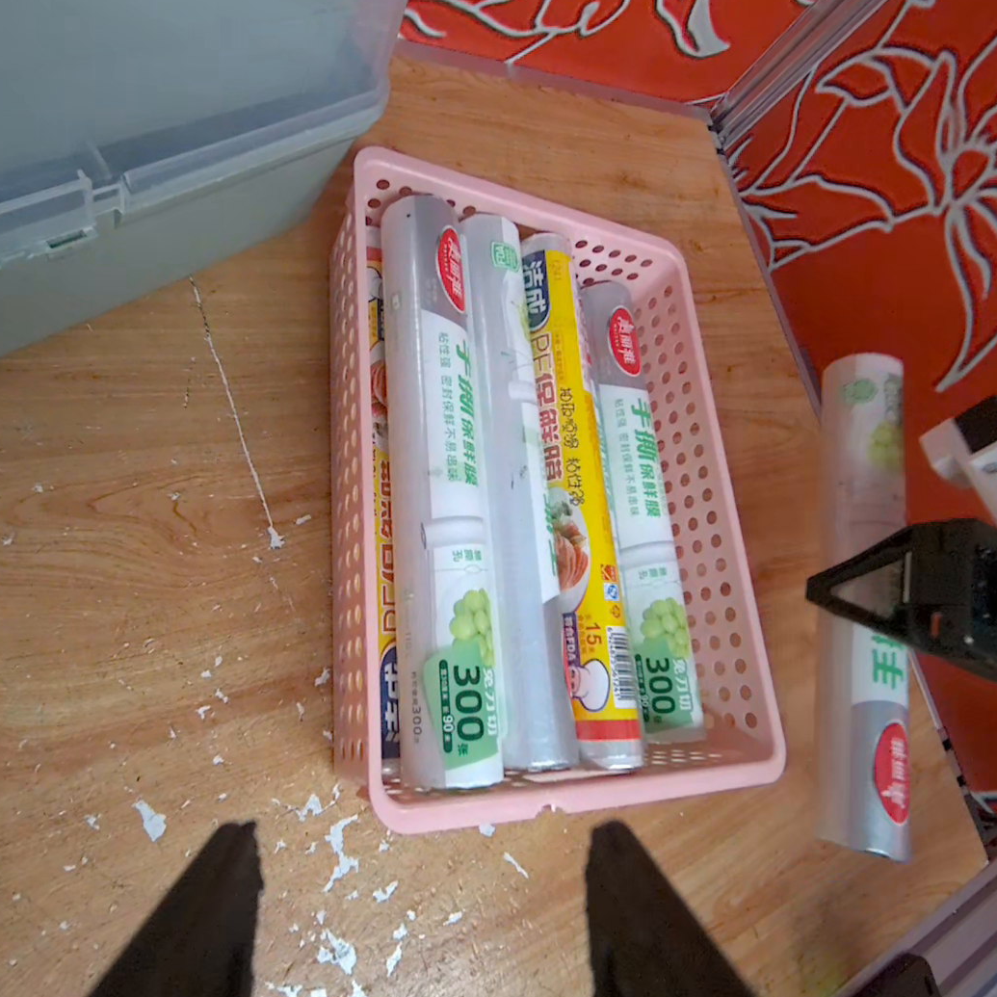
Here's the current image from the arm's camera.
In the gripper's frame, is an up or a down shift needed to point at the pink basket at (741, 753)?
down
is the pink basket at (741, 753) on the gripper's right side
Yep.
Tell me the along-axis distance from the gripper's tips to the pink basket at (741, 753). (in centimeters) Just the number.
20.8
